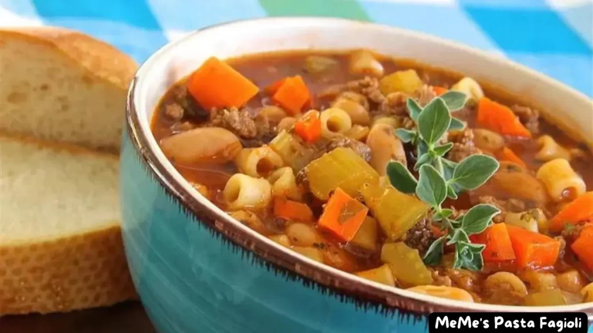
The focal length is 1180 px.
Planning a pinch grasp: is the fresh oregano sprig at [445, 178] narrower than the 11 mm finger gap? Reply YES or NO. NO
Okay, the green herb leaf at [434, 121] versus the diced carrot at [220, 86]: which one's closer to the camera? the green herb leaf
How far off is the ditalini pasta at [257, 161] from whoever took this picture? approx. 271 mm
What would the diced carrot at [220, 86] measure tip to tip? approx. 18 mm
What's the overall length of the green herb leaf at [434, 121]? approx. 10 mm
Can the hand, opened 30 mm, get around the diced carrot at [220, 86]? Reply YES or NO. YES
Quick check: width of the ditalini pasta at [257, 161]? approx. 7 mm
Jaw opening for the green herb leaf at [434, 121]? approx. 7 mm
